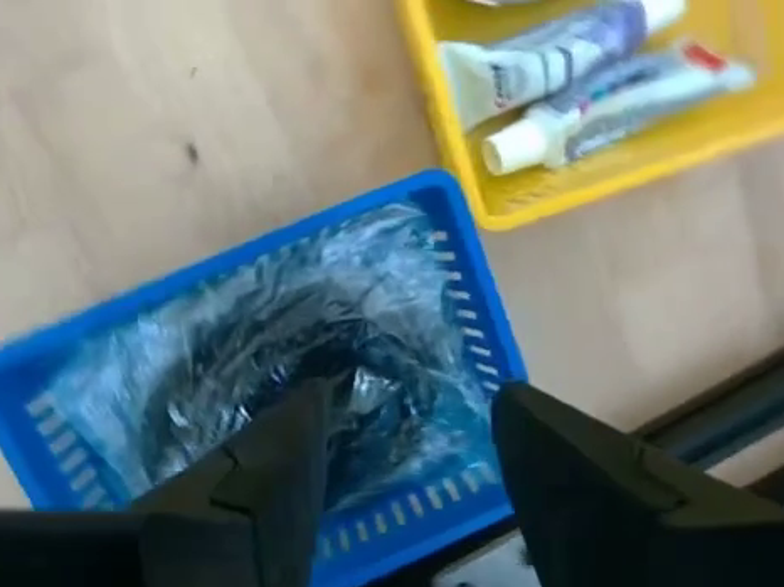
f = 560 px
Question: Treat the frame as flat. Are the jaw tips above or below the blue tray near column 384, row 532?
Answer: Above.

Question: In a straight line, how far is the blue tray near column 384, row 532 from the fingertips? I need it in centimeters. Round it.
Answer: 9 cm.

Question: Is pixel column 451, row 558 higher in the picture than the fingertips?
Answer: No.

